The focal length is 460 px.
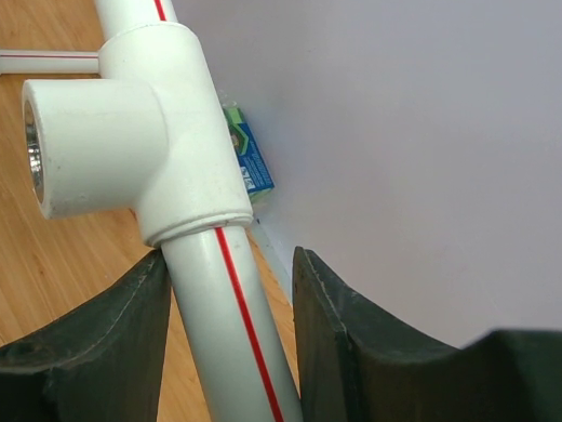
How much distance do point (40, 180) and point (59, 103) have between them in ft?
0.068

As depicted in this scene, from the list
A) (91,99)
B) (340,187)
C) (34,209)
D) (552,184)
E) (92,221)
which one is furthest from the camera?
(340,187)

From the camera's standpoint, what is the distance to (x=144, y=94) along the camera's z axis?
0.124 metres

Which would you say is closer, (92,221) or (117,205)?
(117,205)

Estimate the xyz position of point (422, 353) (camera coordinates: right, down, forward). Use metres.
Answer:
(0.020, 0.020, 0.069)

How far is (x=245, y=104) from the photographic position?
1.941ft

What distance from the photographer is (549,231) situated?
42.0 centimetres

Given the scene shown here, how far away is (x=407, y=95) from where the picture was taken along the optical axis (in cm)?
45.8

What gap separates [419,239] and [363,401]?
45.2 centimetres

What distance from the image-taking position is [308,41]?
507mm

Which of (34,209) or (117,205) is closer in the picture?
(117,205)

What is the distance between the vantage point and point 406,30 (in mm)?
439

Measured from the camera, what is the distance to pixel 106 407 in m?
0.074

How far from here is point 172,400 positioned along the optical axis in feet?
1.600

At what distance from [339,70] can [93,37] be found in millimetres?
331

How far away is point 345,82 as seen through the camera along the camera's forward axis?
49.6 cm

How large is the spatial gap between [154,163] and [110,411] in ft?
0.212

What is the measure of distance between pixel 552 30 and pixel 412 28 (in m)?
0.110

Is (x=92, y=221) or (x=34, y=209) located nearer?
(x=34, y=209)

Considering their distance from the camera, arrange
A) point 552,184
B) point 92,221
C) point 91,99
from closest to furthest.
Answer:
point 91,99, point 552,184, point 92,221

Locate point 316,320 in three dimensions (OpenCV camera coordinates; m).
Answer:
(0.007, 0.024, 0.102)

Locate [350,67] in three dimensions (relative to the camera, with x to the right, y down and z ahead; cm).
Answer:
(7.1, -14.8, 48.7)

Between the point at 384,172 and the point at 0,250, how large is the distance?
40.1 centimetres
